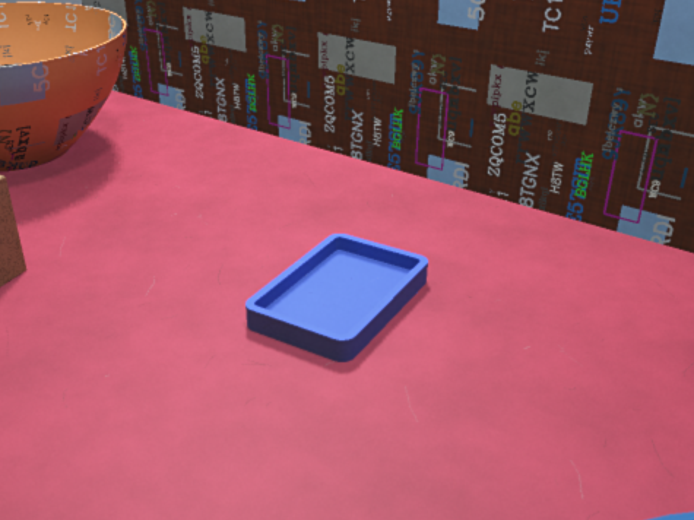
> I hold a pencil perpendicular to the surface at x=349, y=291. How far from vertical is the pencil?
0°
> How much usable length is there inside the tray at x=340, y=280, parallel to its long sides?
9.9 cm
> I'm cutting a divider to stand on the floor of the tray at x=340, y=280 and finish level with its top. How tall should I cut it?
1.0 cm
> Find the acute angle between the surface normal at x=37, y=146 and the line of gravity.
49°
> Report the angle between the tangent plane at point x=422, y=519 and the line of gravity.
90°
